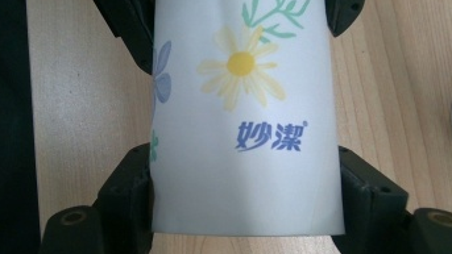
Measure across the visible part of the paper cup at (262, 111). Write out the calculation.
Actual size ≈ 4.5 cm
Edges: (154, 111), (334, 111)
Apparent size = 334 - 154 = 180 px
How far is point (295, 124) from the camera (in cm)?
6.3
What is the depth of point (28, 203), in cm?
20.4
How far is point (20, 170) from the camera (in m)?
0.209
